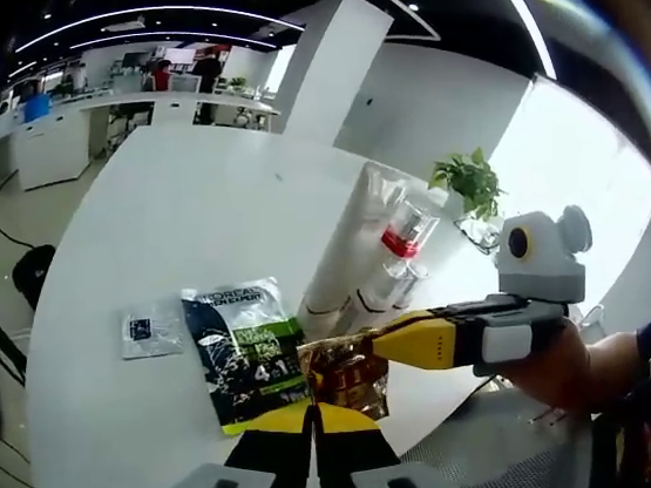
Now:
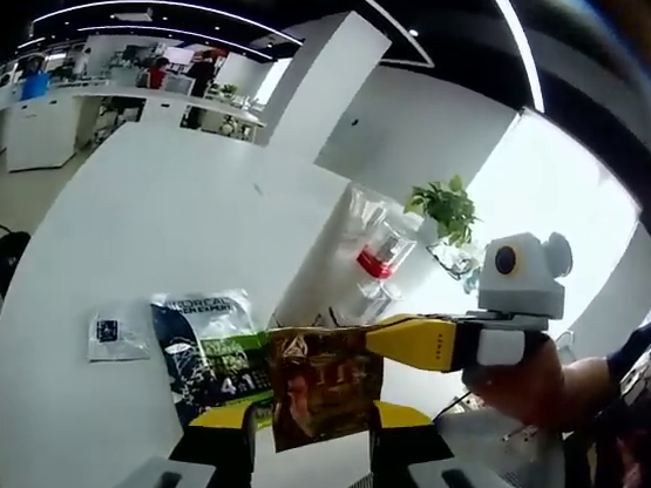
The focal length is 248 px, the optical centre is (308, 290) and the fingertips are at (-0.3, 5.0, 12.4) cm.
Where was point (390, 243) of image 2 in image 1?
[412, 221]
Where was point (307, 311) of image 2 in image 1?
[336, 295]
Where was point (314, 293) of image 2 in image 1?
[341, 277]
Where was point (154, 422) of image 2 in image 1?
[190, 414]
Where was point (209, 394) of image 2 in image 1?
[243, 382]
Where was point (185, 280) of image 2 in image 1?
[212, 273]
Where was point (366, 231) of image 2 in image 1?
[387, 211]
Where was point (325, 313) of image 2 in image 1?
[354, 296]
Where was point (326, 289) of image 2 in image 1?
[352, 271]
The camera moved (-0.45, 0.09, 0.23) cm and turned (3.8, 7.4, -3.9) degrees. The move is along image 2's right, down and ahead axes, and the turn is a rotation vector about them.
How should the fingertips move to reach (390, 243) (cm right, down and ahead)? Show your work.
In image 1: (412, 221)
Lens distortion: too large to triangulate
Depth by eye: about 21.9 cm
Right of the camera: about 7.5 cm
Down from the camera: about -4.4 cm
Offset = (right, down, depth) - fingertips = (7.5, -4.4, 21.9) - (-0.3, 5.0, 12.4) = (7.8, -9.4, 9.5) cm
Between the fingers? no
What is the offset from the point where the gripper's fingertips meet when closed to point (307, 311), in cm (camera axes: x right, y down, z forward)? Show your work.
In image 1: (336, 295)
Lens distortion: small
With the camera's turn undone = (336, 295) rotated by (-3.8, -7.4, 3.9) degrees = (303, 312)
Shift in x = 303 - 307 = -4 px, too small to triangulate
Depth by eye: about 22.9 cm
Right of the camera = (x - centre x) * depth / focal length = (307 - 308) * 22.9 / 248 = -0.1 cm
Down from the camera = (y - centre y) * depth / focal length = (311 - 290) * 22.9 / 248 = 1.9 cm
Offset = (right, down, depth) - fingertips = (-0.1, 1.9, 22.9) - (-0.3, 5.0, 12.4) = (0.2, -3.1, 10.5) cm
Between the fingers? no
